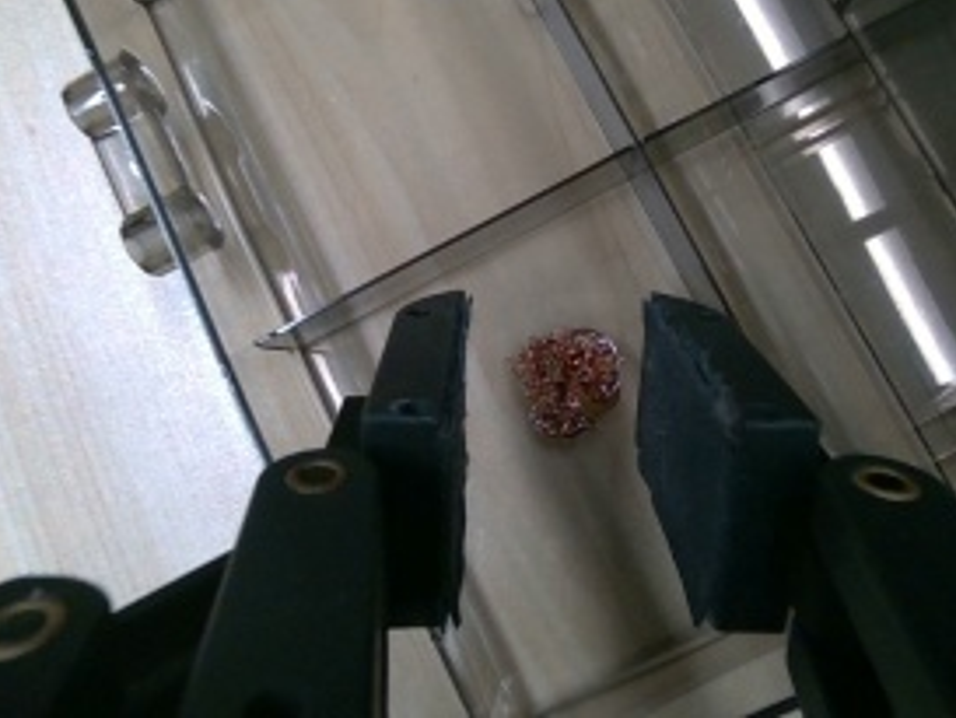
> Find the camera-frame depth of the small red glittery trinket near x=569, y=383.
Approximately 12.3 cm
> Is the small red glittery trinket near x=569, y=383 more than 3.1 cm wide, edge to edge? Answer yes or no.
No
